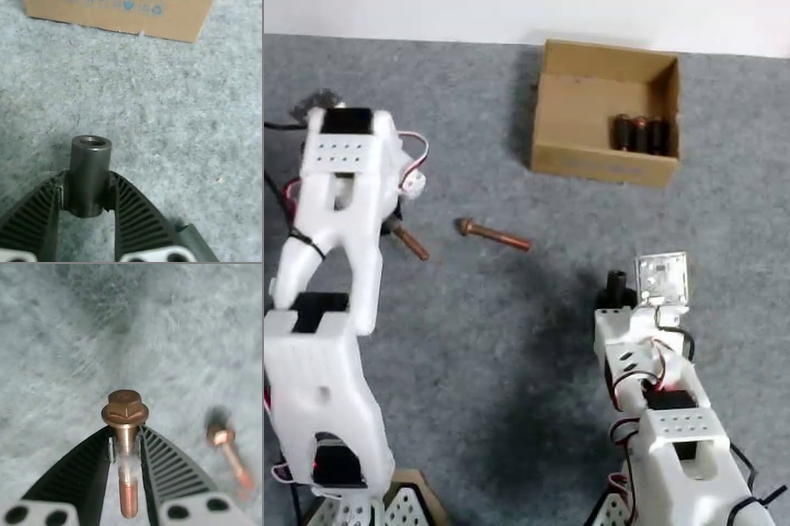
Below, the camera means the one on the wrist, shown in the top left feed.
<question>0.77 cm: is the dark sleeve at (90, 166) wider than that? (Y/N)</question>
<answer>Y</answer>
<question>how long the dark sleeve at (90, 166) is? Round it. Answer in a sentence.</question>
<answer>Judging from the image, the dark sleeve at (90, 166) is about 4 cm long.</answer>
<question>Give me the depth of the dark sleeve at (90, 166). Round it. Answer in a sentence.</question>
<answer>The estimated depth of the dark sleeve at (90, 166) from the camera is 11 cm.</answer>
